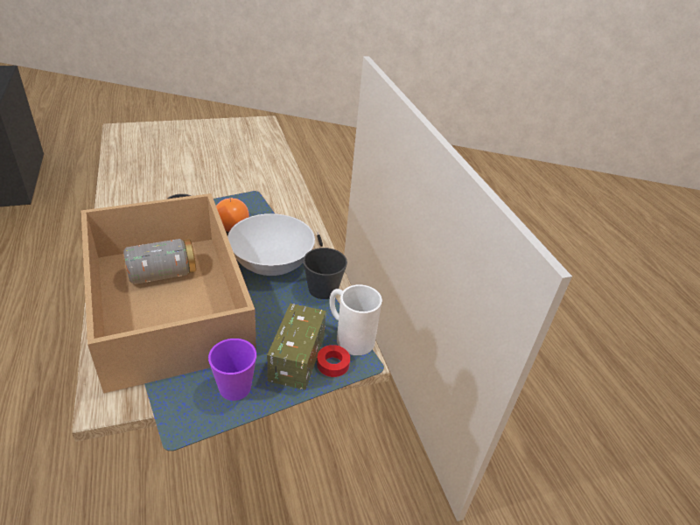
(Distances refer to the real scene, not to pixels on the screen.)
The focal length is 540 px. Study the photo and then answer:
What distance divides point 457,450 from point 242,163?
989 mm

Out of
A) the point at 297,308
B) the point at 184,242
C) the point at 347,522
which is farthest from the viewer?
the point at 347,522

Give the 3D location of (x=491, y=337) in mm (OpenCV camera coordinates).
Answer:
(315, 167, 1207)

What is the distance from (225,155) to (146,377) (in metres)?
0.824

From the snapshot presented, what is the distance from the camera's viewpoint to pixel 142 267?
41.97 inches

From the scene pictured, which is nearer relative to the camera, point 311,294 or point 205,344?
point 205,344

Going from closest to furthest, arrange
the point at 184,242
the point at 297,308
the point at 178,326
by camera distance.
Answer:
the point at 178,326
the point at 297,308
the point at 184,242

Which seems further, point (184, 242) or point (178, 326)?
point (184, 242)

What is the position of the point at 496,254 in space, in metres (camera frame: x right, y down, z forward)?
(0.310, -0.018, 1.145)

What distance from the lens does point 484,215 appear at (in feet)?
3.848

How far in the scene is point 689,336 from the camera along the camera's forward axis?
217.5 cm

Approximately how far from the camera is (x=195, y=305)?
1074 millimetres

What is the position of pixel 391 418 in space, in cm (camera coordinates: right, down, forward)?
(13.5, 50.6, 175.4)

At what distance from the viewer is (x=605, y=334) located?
2.143 meters

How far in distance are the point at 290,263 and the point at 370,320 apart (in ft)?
0.777

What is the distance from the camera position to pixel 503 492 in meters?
1.588

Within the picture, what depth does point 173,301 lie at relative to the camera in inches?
42.48

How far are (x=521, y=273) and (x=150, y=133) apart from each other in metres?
1.173

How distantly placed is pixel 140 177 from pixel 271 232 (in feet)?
1.487

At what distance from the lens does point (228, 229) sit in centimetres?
124.9

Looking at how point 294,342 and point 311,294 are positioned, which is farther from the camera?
point 311,294

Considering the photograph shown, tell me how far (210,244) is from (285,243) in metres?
0.170

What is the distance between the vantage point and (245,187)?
1.440 meters
